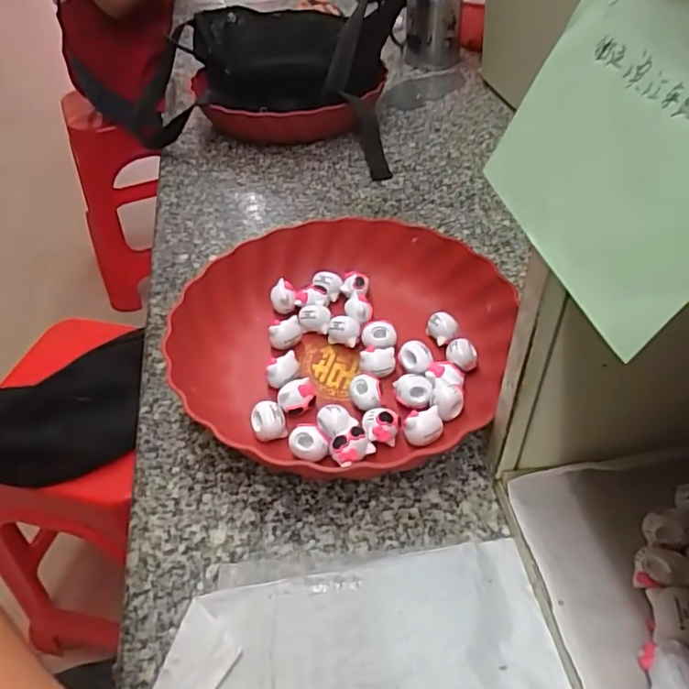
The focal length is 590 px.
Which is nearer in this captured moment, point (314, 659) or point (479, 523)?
point (314, 659)

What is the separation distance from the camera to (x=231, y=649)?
0.292m

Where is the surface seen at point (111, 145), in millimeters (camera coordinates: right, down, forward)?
(-611, -522, 1534)

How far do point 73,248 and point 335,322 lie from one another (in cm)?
182.6

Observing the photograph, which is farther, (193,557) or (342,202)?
(342,202)

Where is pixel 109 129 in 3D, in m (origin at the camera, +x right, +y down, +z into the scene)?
(-0.596, -0.545, 1.485)

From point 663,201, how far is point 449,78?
0.779m

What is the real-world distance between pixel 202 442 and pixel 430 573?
17.3cm

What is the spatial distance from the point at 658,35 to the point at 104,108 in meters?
1.553

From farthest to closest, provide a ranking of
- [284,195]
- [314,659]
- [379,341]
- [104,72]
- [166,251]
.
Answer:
[104,72] > [284,195] > [166,251] > [379,341] > [314,659]

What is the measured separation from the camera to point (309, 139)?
707 millimetres

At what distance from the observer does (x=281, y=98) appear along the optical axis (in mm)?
741

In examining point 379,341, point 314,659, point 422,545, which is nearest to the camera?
point 314,659

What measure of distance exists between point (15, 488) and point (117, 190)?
156.7 centimetres

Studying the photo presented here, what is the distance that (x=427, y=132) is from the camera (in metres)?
0.715

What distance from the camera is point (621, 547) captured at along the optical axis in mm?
307

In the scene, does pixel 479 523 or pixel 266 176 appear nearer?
pixel 479 523

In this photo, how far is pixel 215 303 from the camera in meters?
0.457

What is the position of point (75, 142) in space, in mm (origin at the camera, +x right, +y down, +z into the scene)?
(-730, -548, 1589)

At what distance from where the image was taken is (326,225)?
1.626 feet

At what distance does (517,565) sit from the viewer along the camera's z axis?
0.318m

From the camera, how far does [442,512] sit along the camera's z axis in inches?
13.77

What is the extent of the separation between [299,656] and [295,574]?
4.2 centimetres
